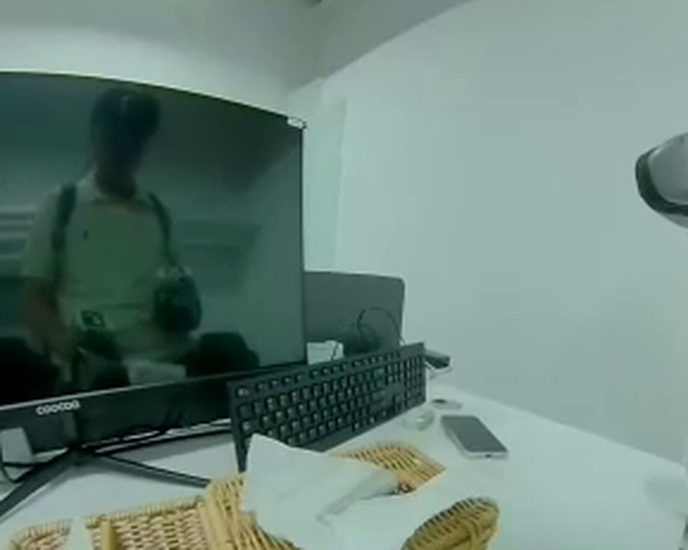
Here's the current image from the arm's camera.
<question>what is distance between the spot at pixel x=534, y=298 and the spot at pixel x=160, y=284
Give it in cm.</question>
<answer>It's about 133 centimetres.</answer>
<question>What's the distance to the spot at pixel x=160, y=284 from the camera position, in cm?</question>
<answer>It's roughly 39 centimetres from the lens.</answer>
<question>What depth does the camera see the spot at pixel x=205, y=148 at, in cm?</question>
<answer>44 centimetres from the camera.</answer>
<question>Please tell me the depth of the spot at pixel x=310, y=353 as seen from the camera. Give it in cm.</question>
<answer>Close to 54 centimetres.</answer>
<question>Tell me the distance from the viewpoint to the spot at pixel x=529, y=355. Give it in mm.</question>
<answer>1301 millimetres from the camera.</answer>
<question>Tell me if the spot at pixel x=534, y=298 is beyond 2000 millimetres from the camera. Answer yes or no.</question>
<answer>No</answer>
